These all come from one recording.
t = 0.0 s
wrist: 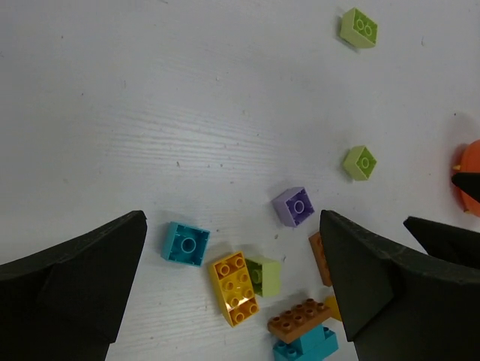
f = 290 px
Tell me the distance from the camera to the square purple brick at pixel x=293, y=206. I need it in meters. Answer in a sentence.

Its depth is about 0.304 m.

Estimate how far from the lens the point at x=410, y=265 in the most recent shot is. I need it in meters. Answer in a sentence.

The point at x=410, y=265 in the most recent shot sits about 0.077 m away.

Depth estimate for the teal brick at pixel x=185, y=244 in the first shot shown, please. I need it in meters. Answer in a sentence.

It's roughly 0.251 m from the lens.

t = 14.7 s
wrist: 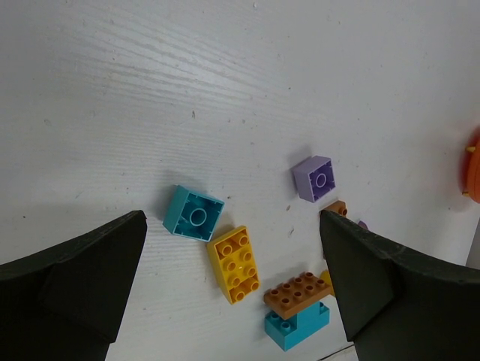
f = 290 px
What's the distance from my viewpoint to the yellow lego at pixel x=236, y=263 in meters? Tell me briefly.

0.237 m from the camera.

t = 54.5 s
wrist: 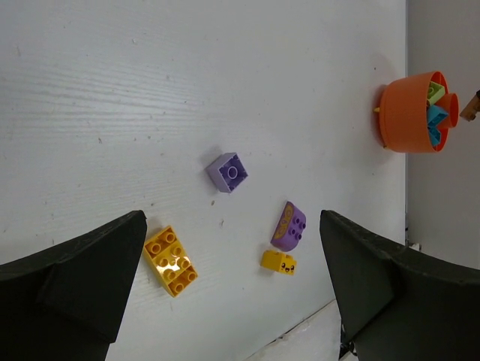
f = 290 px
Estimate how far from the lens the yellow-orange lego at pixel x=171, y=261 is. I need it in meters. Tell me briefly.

0.274 m or so.

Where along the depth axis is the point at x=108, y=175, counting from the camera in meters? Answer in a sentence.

The point at x=108, y=175 sits about 0.251 m away.

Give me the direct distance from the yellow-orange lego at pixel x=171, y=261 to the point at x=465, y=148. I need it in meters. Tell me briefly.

~0.731 m

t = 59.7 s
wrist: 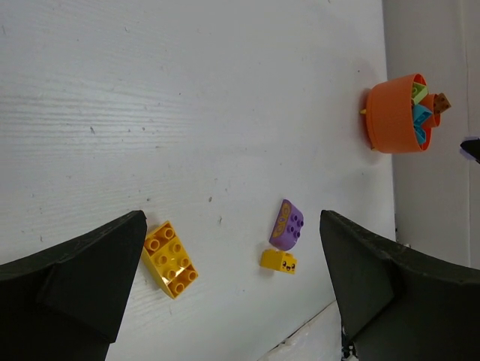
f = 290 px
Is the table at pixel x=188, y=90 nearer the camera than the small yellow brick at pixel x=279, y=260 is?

Yes.

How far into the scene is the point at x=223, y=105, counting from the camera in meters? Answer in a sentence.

Its depth is about 0.327 m.

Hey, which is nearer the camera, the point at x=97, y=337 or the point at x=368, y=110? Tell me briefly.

The point at x=97, y=337, by the look of it.

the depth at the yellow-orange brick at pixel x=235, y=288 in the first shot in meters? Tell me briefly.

Roughly 0.268 m.

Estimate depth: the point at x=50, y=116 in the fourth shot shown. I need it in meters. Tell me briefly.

Estimated at 0.210 m.

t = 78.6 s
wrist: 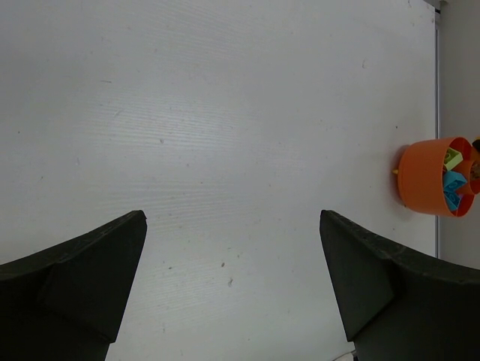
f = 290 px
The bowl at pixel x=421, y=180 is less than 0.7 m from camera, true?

Yes.

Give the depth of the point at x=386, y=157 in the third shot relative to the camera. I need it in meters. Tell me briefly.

Roughly 0.623 m from the viewpoint.

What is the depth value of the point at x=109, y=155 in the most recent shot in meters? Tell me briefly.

0.309 m or so.

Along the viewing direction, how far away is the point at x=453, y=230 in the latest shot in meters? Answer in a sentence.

I'd estimate 0.719 m.

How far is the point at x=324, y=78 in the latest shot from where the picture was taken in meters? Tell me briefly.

Depth: 0.480 m.

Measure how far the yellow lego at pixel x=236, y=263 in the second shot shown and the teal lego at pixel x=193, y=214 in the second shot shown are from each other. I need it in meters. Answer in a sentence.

My estimate is 0.057 m.

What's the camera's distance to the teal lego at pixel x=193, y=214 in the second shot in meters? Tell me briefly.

About 0.212 m from the camera.

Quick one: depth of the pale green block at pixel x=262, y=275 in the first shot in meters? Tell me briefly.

About 0.271 m from the camera.

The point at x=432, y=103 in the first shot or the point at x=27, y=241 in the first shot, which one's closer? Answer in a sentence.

That's the point at x=27, y=241 in the first shot.

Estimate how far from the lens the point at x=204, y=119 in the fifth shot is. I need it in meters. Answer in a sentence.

The camera is 0.366 m from the point at x=204, y=119 in the fifth shot.

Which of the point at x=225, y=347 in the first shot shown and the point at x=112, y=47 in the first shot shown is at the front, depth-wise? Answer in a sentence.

That's the point at x=112, y=47 in the first shot shown.

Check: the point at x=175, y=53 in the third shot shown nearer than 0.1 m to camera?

No.

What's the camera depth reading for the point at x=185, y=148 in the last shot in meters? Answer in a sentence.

It's 0.354 m away.

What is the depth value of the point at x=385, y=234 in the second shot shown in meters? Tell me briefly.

Depth: 0.402 m.

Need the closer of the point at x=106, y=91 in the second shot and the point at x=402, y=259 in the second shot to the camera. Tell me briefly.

Looks like the point at x=402, y=259 in the second shot.

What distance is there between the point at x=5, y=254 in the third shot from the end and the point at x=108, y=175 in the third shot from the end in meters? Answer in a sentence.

That's roughly 0.091 m.

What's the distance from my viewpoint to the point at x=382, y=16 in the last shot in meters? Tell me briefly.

0.566 m.

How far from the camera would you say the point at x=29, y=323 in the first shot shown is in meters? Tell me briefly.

Roughly 0.070 m.

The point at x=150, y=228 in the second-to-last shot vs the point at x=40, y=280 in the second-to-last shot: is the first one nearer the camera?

No.

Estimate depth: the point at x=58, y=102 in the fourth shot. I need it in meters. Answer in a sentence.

Its depth is about 0.213 m.

